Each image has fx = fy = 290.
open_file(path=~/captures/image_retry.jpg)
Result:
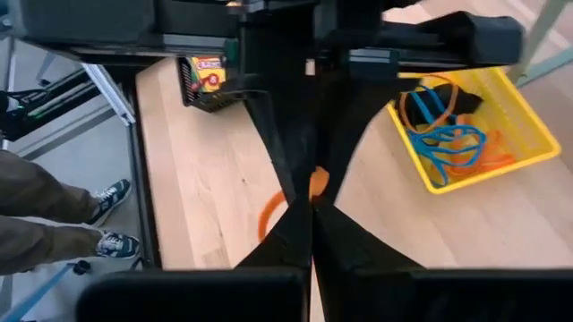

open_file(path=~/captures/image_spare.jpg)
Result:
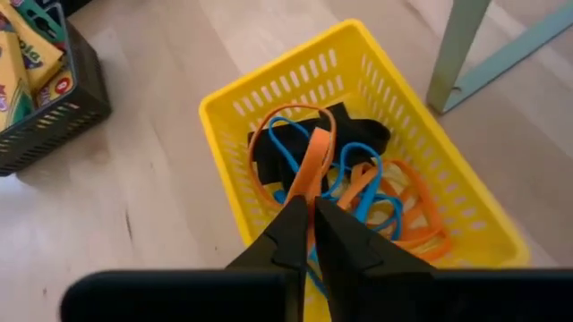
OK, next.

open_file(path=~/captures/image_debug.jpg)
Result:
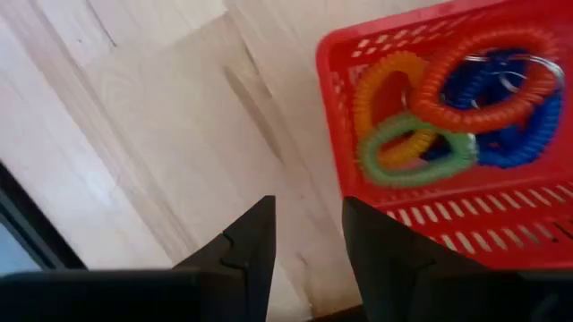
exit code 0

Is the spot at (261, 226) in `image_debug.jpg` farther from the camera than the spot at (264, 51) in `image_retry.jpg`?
Nope.
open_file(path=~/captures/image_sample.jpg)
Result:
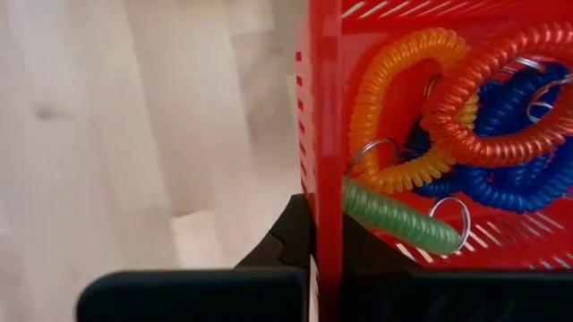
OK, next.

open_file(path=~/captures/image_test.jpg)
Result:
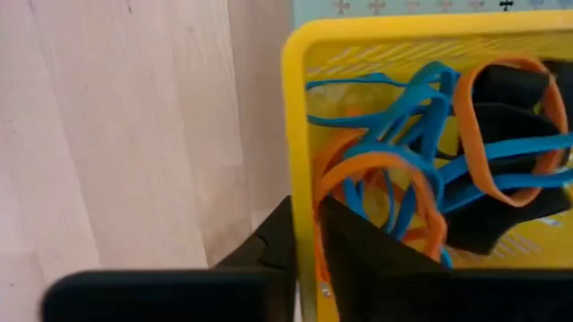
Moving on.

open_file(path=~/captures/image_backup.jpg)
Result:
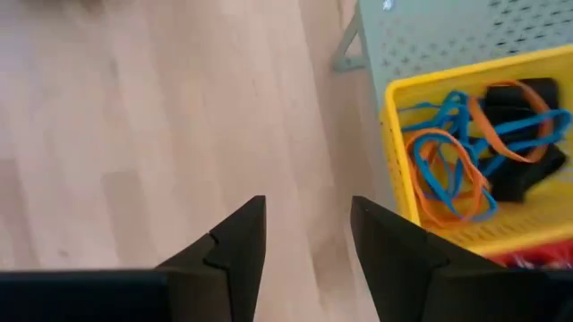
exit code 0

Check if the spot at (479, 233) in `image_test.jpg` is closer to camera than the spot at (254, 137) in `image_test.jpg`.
Yep.
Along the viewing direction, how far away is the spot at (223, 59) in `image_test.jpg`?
Around 0.242m.
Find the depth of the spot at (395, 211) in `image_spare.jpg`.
Around 0.174m.
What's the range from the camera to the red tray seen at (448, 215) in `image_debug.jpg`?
Around 0.161m.
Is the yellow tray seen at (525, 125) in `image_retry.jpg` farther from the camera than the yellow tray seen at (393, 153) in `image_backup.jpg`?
Yep.
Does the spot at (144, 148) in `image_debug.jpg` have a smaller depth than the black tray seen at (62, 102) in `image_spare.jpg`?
Yep.
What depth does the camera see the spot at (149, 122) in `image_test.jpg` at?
Around 0.243m.
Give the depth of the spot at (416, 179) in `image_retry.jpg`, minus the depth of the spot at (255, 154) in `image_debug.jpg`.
0.152m.
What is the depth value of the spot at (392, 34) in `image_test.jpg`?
Around 0.072m.
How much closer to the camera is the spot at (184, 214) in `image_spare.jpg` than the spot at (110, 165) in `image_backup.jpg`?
0.121m.
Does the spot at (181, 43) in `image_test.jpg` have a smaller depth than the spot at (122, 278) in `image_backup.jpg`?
Nope.
